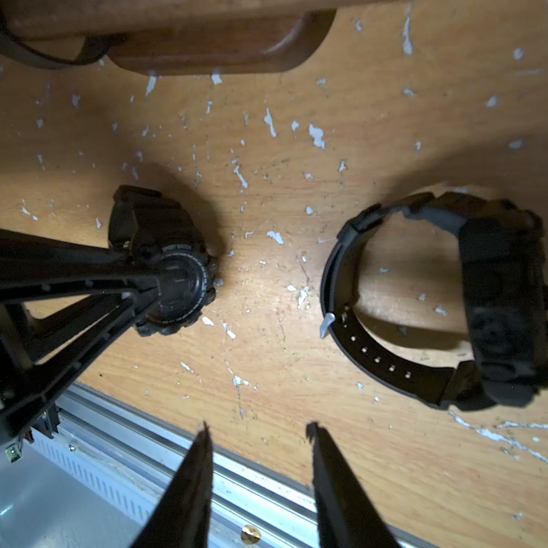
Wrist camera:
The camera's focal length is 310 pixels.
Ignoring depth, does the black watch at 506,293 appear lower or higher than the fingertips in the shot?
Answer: higher
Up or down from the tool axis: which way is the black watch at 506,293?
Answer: up
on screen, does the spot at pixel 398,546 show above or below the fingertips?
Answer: below
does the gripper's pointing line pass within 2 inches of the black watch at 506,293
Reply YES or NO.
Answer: NO
